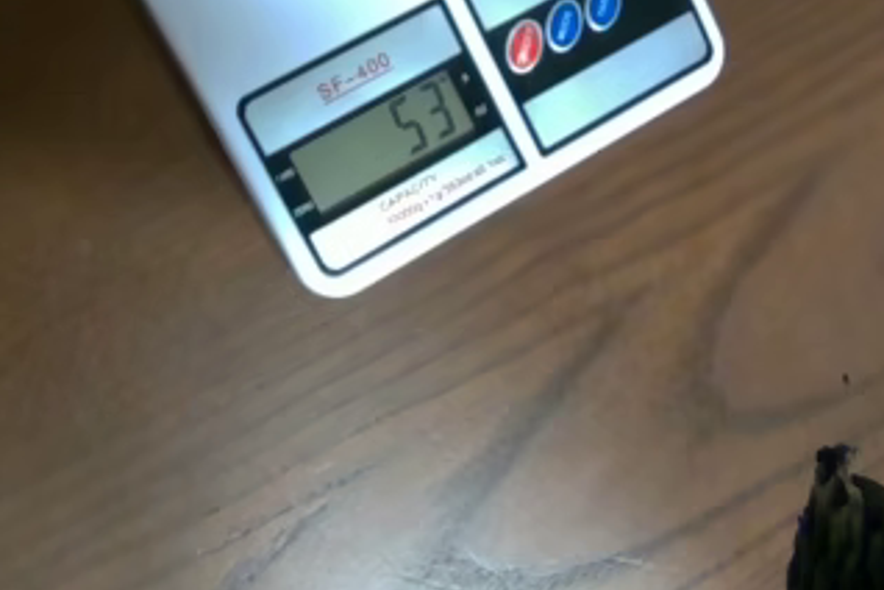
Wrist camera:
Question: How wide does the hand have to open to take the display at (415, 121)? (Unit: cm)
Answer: 1.9 cm

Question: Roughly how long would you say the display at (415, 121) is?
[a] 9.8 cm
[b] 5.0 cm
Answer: b

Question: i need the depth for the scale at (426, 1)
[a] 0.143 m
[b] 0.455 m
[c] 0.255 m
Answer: c

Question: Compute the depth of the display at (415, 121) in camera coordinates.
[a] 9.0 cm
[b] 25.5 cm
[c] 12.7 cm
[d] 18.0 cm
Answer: b

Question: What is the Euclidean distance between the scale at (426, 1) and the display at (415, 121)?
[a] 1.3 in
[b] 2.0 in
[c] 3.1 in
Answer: a

